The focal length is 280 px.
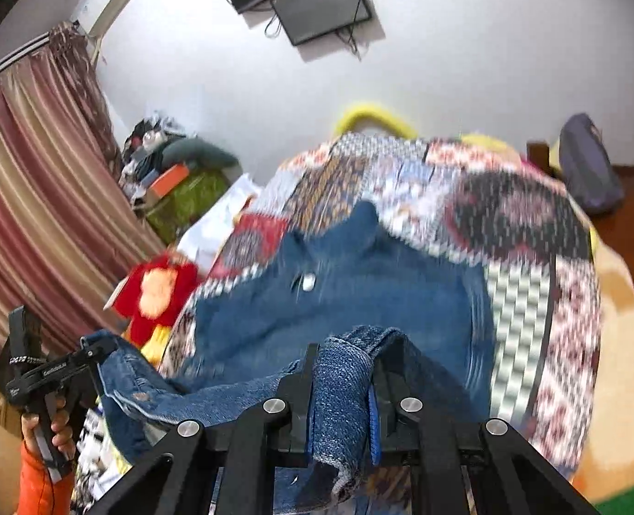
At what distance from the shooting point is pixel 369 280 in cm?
34.7

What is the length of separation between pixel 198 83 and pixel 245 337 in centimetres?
164.2

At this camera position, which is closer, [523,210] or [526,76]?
[523,210]

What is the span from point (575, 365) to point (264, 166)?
1.780 metres

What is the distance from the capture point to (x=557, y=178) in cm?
96.3

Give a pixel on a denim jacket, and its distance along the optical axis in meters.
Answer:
[337,297], 0.351 meters

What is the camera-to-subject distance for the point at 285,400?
0.077 meters

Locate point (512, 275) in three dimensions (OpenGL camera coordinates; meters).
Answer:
(0.245, -0.019, -0.298)

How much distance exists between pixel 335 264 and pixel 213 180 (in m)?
1.585

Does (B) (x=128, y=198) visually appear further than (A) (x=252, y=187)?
Yes

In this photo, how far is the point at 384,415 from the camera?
7.1cm

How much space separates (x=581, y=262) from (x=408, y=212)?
274 mm

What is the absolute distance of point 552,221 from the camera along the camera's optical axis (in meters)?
0.312

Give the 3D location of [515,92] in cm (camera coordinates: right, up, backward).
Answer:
(89.4, 79.7, -91.5)

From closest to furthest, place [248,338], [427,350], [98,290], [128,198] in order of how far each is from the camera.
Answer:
1. [427,350]
2. [248,338]
3. [98,290]
4. [128,198]

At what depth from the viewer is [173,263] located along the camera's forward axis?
0.757 meters

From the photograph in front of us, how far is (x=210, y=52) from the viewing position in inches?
47.58

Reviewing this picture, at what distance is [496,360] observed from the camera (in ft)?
0.783
